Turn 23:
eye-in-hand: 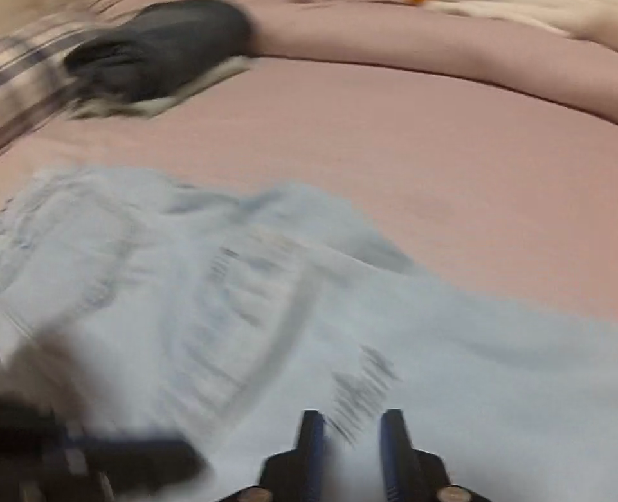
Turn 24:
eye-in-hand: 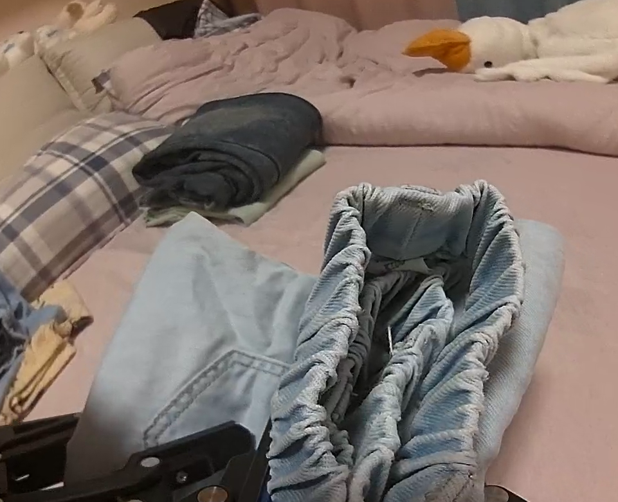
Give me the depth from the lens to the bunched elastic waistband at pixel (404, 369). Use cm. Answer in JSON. {"estimate_cm": 9.3}
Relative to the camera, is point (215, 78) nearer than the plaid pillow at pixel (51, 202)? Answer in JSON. {"estimate": false}
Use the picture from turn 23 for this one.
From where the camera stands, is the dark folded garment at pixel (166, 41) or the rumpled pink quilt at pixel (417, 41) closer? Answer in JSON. {"estimate": "dark folded garment"}
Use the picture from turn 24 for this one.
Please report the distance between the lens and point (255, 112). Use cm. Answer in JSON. {"estimate_cm": 47.2}
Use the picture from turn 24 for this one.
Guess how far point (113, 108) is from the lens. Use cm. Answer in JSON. {"estimate_cm": 71.7}
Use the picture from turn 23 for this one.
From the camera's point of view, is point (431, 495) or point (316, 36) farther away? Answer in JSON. {"estimate": "point (316, 36)"}
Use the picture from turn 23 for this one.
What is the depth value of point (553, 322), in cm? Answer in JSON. {"estimate_cm": 16.4}
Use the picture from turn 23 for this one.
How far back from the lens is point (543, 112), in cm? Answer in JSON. {"estimate_cm": 38.0}
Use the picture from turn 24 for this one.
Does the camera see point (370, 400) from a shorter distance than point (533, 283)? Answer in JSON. {"estimate": true}
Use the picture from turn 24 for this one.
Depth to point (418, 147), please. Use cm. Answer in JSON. {"estimate_cm": 46.9}
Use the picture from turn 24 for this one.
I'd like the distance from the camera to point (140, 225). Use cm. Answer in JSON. {"estimate_cm": 54.3}
